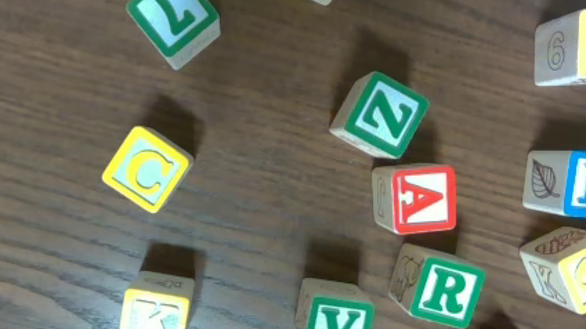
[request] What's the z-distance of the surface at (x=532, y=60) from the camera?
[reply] 24.9 cm.
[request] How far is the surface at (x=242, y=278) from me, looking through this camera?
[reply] 23.2 cm.
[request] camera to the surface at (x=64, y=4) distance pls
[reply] 21.6 cm.
